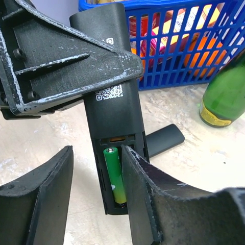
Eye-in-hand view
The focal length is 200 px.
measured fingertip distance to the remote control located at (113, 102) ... 1.5in
